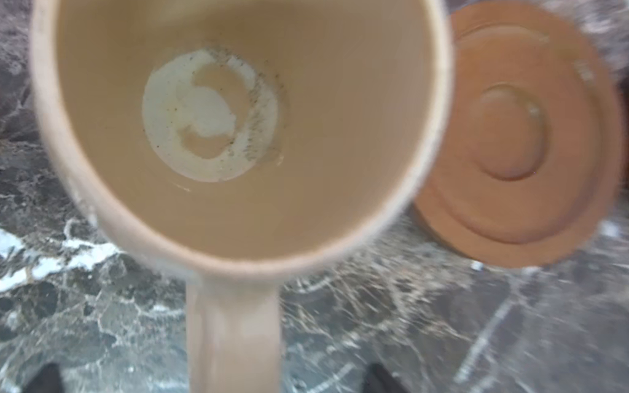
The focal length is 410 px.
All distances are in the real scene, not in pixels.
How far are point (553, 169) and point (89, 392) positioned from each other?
0.218 metres

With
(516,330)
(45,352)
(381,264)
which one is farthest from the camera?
(516,330)

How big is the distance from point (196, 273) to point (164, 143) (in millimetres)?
94

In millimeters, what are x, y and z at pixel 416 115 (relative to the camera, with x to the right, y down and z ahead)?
(21, -17, 97)

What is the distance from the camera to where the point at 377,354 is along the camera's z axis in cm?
19.8

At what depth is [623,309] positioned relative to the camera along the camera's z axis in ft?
0.789

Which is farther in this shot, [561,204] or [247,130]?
[561,204]

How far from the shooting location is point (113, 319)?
158 millimetres

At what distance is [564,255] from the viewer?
215 mm

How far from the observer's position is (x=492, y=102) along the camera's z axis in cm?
20.7

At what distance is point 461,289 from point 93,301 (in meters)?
0.161

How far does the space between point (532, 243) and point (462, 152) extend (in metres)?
0.047

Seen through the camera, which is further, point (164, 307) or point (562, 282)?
point (562, 282)

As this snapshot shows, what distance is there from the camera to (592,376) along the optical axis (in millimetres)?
235

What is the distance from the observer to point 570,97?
217 millimetres

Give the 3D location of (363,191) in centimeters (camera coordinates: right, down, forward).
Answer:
(1.0, -0.1, 9.9)

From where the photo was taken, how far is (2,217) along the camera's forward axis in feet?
0.463

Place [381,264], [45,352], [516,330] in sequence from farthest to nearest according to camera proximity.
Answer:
[516,330] > [381,264] > [45,352]

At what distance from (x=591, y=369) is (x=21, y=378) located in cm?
25.0

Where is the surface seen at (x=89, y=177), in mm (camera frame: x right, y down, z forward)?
(-42, -3, 70)

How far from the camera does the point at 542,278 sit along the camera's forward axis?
226 mm

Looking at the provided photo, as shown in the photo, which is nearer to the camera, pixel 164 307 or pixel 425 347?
pixel 164 307

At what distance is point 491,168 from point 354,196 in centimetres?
12.6
